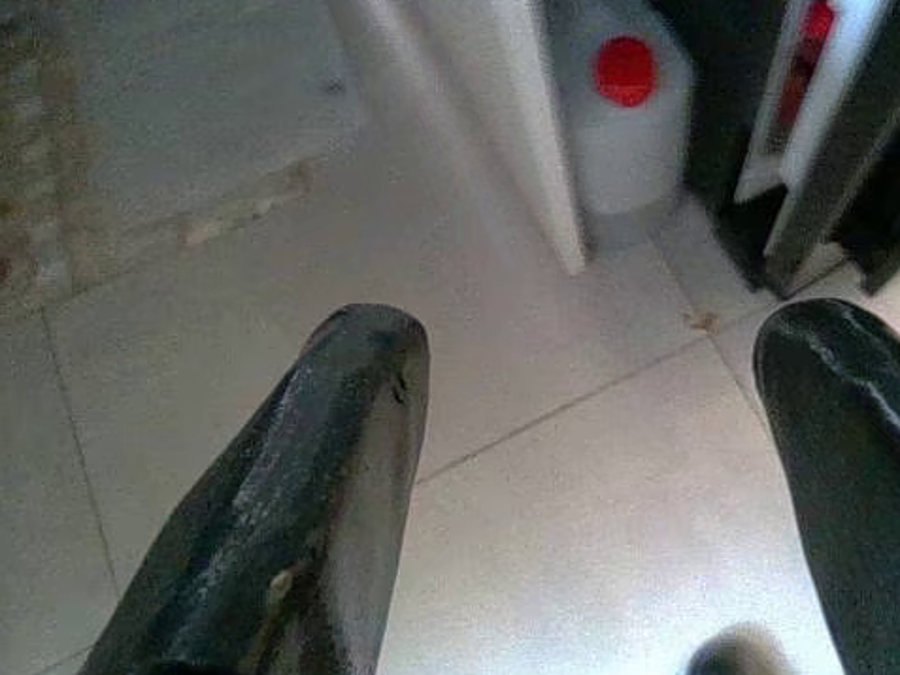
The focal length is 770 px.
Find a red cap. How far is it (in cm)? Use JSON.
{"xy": [625, 66], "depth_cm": 48.3}
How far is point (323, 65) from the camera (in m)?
0.82
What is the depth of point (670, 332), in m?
0.69
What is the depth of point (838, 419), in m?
0.08
